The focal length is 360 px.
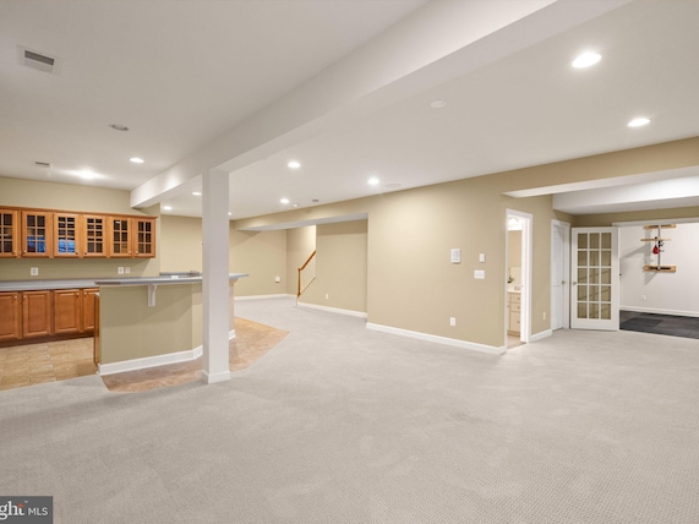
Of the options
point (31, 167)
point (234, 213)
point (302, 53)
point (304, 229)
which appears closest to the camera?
point (302, 53)

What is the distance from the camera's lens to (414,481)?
2.21 metres

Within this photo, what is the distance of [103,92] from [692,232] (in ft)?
38.7

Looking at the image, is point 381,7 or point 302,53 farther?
point 302,53

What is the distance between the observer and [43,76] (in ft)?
8.74

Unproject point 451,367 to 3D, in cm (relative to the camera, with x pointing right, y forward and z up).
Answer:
(127, 450, -132)

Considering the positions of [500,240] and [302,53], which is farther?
[500,240]

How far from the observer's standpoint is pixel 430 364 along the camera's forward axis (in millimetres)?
4662

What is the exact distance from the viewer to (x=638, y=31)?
191 centimetres

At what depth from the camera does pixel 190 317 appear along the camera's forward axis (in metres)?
4.92

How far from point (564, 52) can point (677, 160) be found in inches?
98.1

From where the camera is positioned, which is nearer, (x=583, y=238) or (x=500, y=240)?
(x=500, y=240)

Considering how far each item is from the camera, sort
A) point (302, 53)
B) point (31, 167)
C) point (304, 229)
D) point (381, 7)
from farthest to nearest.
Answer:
point (304, 229)
point (31, 167)
point (302, 53)
point (381, 7)

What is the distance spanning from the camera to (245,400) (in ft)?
11.4

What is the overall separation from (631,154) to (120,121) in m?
5.22

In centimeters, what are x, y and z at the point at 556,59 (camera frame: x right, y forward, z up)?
(127, 220, 124)

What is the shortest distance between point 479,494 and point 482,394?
1623 millimetres

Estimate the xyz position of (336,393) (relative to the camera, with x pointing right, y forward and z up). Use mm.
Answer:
(-130, 3658, -1318)

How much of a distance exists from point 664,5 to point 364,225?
7.14 metres

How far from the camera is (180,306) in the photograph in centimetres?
483

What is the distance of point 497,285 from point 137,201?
20.5 feet

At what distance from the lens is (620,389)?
3.74m

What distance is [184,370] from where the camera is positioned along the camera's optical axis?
448cm
